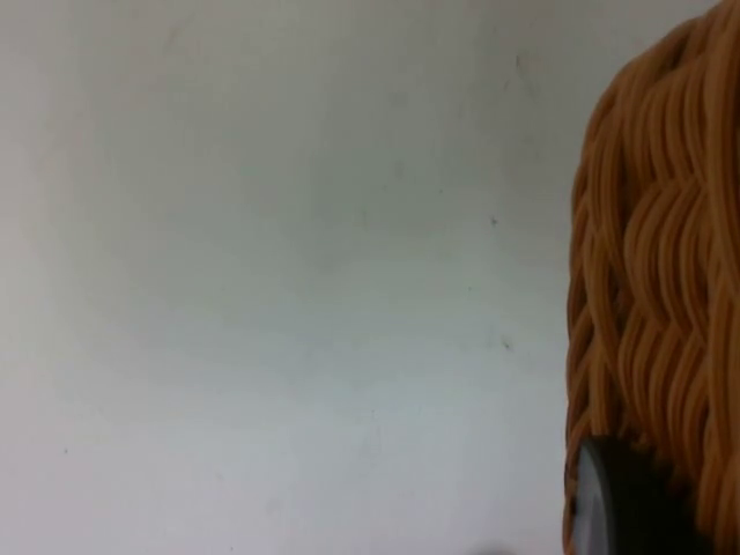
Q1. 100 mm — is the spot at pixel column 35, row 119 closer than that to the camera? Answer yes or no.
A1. No

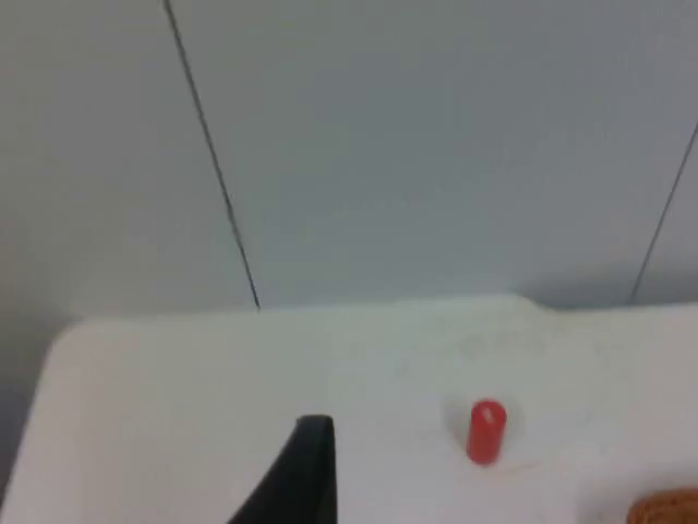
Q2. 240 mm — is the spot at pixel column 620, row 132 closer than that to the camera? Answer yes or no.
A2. No

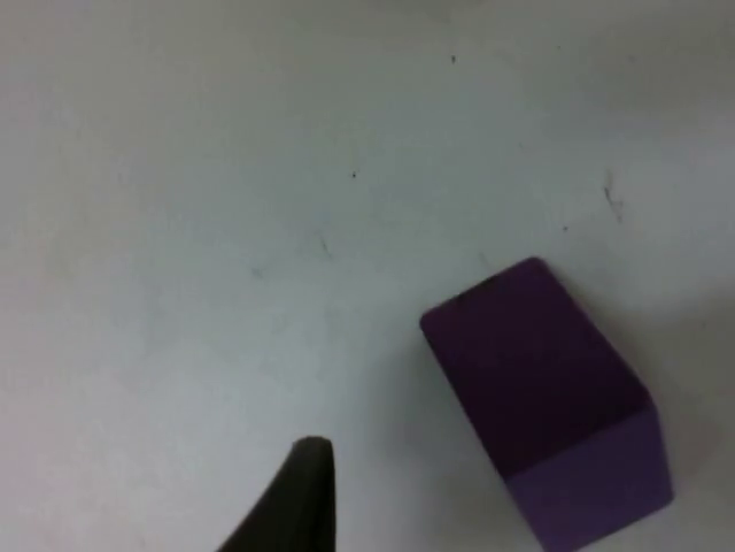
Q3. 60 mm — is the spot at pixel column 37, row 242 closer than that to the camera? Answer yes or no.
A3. No

